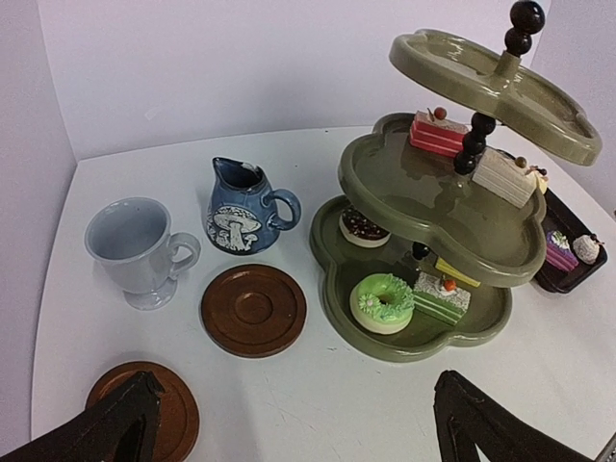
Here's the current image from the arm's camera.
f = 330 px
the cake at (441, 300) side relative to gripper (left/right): right
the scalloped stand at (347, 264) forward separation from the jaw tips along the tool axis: 26 centimetres
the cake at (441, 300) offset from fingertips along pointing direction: 19 centimetres
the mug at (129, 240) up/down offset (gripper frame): down: 6 centimetres
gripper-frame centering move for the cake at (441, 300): right: 15 centimetres, down: 12 centimetres
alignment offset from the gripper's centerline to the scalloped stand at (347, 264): right: 6 centimetres, down: 12 centimetres
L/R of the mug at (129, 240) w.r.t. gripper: left
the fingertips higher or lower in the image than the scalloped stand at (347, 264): lower
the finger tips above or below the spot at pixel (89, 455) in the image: above
